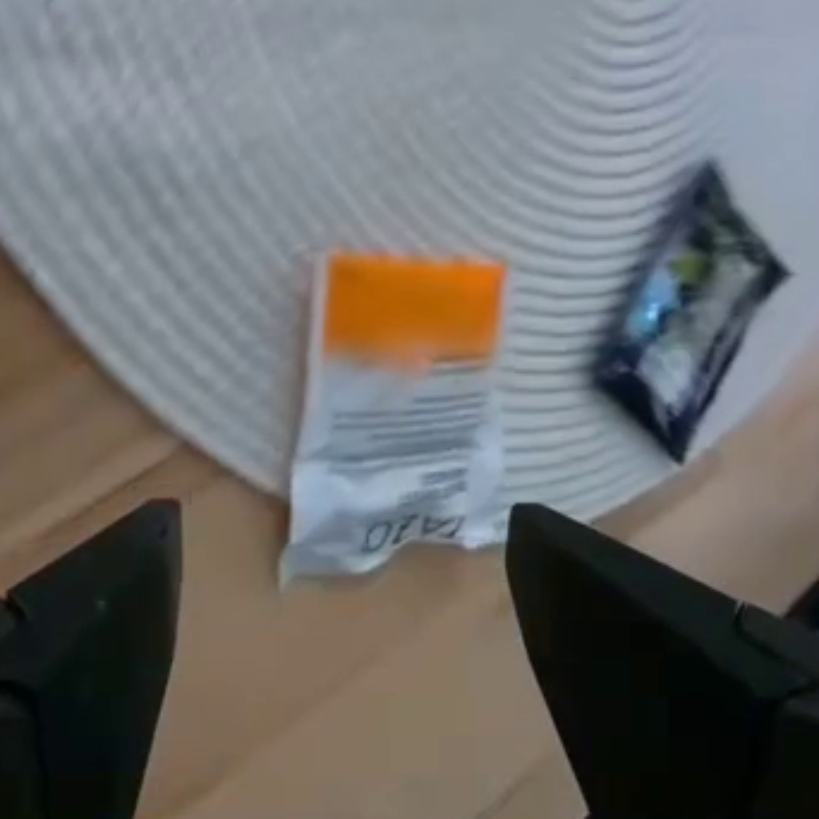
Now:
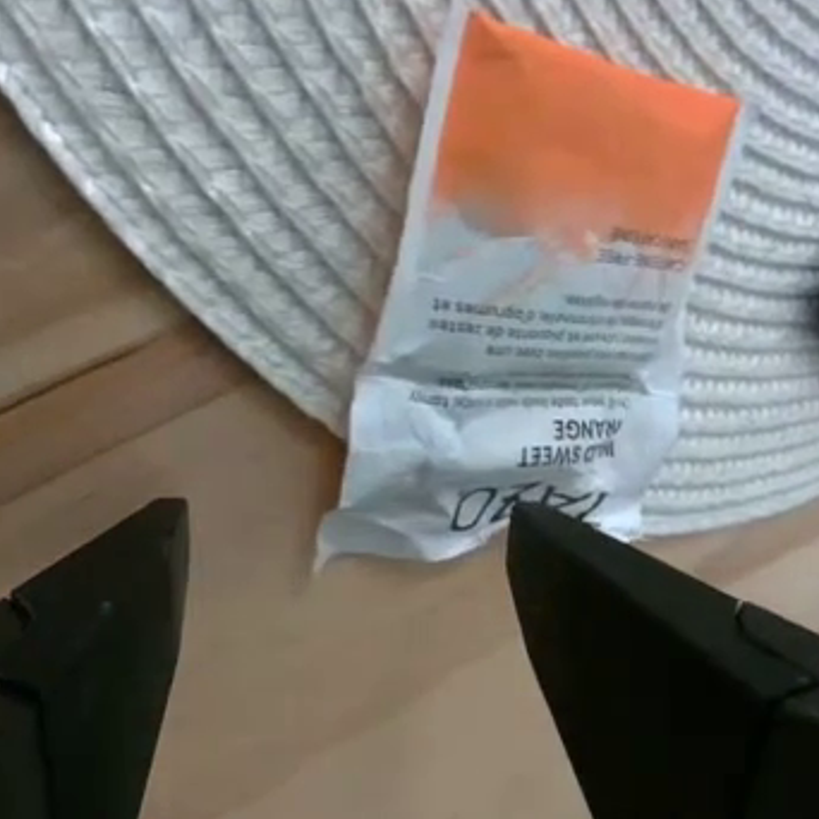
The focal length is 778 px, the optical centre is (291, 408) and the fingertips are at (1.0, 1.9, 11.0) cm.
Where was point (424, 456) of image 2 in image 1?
[340, 507]
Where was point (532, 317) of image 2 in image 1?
[396, 414]
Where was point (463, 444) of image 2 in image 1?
[365, 496]
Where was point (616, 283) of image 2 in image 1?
[445, 386]
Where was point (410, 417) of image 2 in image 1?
[329, 484]
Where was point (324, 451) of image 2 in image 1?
[276, 511]
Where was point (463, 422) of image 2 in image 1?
[363, 482]
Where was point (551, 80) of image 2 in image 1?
[384, 281]
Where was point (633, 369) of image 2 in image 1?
[469, 435]
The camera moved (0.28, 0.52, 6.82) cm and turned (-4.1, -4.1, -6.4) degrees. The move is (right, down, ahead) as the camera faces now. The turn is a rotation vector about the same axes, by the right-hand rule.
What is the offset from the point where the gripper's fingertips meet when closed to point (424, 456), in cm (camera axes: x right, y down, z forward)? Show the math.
In image 1: (340, 507)
Lens distortion: small
Corrected for the turn = (340, 507) rotated by (4.1, 4.1, 6.4) degrees = (387, 459)
Parallax in x = 387 - 424 = -37 px
Pixels from centre = 387 - 291 = 96 px
Depth = (focal length · move right - pixels from centre · move ahead) / parallax = (778 · 0.28 - 96 · 6.82) / (-37) = (217.84 - 654.72) / (-37) = -436.88 / (-37) = 11.8 cm
Right of the camera = (x - centre x) · depth / focal length = (424 - 291) · 11.8 / 778 = 2.0 cm
Down from the camera = (y - centre y) · depth / focal length = (456 - 408) · 11.8 / 778 = 0.7 cm
Offset = (right, down, depth) - fingertips = (2.0, 0.7, 11.8) - (1.0, 1.9, 11.0) = (1.0, -1.2, 0.8) cm
If I closed now, would that point be between the fingertips? maybe
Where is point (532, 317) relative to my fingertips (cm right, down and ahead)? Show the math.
In image 1: (396, 414)
Lens distortion: small
Corrected for the turn = (396, 414) rotated by (4.1, 4.1, 6.4) degrees = (455, 373)
Parallax in x = 455 - 532 = -77 px
Pixels from centre = 455 - 291 = 164 px
Depth = (focal length · move right - pixels from centre · move ahead) / parallax = (778 · 0.28 - 164 · 6.82) / (-77) = (217.84 - 1118.48) / (-77) = -900.64 / (-77) = 11.7 cm
Right of the camera = (x - centre x) · depth / focal length = (532 - 291) · 11.7 / 778 = 3.6 cm
Down from the camera = (y - centre y) · depth / focal length = (317 - 408) · 11.7 / 778 = -1.4 cm
Offset = (right, down, depth) - fingertips = (3.6, -1.4, 11.7) - (1.0, 1.9, 11.0) = (2.6, -3.3, 0.7) cm
If I closed now, would that point be between the fingertips? no
